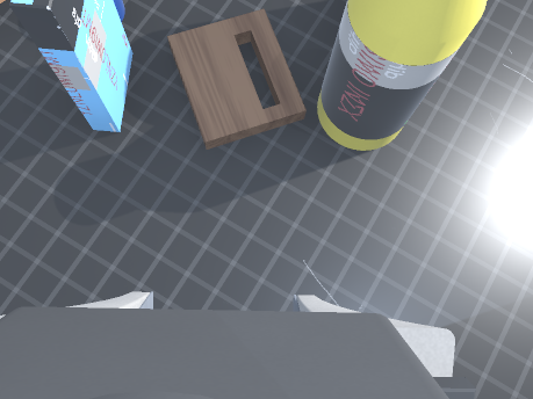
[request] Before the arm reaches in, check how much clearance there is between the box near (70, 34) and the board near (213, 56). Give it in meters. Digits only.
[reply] 0.022
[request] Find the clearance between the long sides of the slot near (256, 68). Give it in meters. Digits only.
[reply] 0.010
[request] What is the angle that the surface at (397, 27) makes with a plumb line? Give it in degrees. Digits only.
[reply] 23
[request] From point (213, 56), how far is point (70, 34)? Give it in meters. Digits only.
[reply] 0.098
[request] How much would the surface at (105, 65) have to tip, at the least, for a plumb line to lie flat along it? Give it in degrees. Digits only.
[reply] 0
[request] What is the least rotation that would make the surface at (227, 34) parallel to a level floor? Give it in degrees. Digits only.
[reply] 0
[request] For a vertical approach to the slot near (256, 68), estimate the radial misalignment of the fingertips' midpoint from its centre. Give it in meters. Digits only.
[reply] 0.139
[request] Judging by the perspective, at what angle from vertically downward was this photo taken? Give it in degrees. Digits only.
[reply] 17
